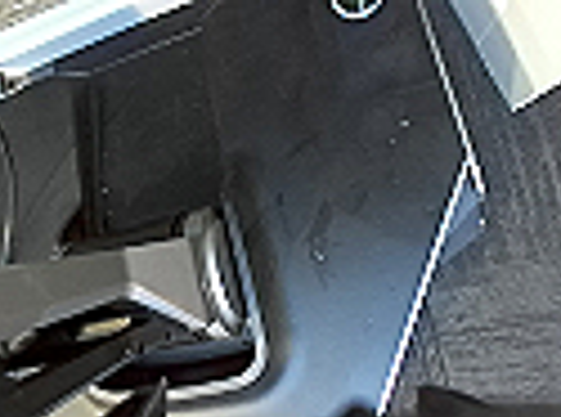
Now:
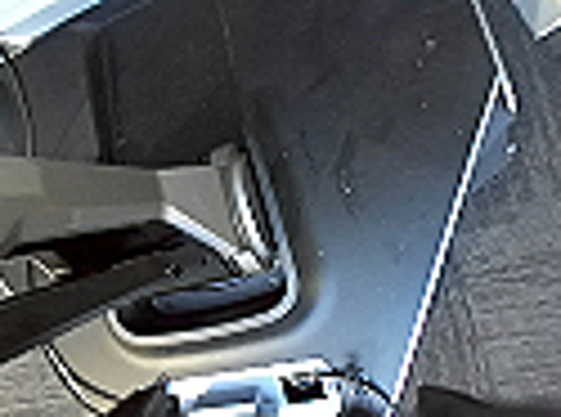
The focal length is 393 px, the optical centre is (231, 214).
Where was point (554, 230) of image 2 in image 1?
[527, 294]
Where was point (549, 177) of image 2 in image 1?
[524, 241]
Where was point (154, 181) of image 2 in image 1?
[120, 261]
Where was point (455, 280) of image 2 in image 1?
[432, 337]
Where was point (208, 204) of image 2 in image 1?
[177, 277]
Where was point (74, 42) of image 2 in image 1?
[62, 90]
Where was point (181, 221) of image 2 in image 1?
[146, 298]
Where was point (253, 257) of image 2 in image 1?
[221, 327]
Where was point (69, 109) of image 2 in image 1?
[54, 156]
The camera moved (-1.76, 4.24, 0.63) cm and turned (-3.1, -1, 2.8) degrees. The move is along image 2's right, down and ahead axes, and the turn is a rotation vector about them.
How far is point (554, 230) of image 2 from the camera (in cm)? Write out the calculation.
Same point in image 1: (527, 294)
Lens distortion: small
Corrected for the turn = (527, 294) rotated by (3.1, 1, -2.8) degrees = (538, 258)
Parallax in y = 258 − 230 = 28 px
Pixels from centre = 258 − 214 = 44 px
Depth = (focal length × move down − pixels from centre × move ahead) ÷ parallax = (393 × 4.24 − 44 × 0.63) ÷ 28 = (1666.32 − 27.72) ÷ 28 = 1638.6 ÷ 28 = 58.5 cm
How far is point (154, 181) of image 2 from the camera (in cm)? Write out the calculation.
Same point in image 1: (120, 261)
Lens distortion: small
Corrected for the turn = (120, 261) rotated by (3.1, 1, -2.8) degrees = (130, 245)
Parallax in y = 245 − 181 = 64 px
Pixels from centre = 245 − 214 = 31 px
Depth = (focal length × move down − pixels from centre × move ahead) ÷ parallax = (393 × 4.24 − 31 × 0.63) ÷ 64 = (1666.32 − 19.53) ÷ 64 = 1646.79 ÷ 64 = 25.7 cm
